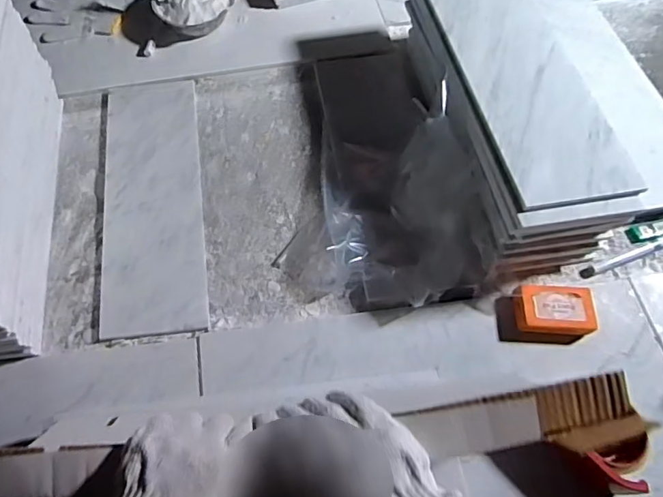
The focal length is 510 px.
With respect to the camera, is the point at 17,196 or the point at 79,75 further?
the point at 79,75

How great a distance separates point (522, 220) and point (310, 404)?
354mm

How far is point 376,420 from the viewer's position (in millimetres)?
401

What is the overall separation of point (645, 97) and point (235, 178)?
2.209ft

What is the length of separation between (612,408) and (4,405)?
67.7 centimetres

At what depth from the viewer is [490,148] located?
27.06 inches

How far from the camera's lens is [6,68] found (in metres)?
0.618

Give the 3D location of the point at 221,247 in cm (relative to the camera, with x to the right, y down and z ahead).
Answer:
(-16.9, -0.2, 75.4)

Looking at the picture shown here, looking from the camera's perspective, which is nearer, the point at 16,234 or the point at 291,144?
the point at 16,234

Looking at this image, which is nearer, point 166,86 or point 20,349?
point 20,349

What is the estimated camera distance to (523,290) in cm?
73.2

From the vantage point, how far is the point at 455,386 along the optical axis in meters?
0.628

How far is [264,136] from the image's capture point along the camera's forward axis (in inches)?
33.53

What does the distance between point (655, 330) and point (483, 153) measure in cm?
33.3

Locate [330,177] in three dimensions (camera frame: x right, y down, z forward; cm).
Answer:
(-0.5, -11.3, 81.2)

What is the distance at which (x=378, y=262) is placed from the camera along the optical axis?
73.1 cm

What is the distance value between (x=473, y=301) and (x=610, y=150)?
0.251m

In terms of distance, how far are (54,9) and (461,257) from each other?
0.888m

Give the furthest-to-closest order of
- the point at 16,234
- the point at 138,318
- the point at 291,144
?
the point at 291,144 → the point at 138,318 → the point at 16,234

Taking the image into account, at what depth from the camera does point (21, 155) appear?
64.8 centimetres

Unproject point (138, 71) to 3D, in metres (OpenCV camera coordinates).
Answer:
(-0.353, -0.324, 0.880)

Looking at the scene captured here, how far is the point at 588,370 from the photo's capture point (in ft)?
2.357

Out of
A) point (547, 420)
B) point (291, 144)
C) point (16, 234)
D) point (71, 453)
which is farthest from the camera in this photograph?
point (291, 144)
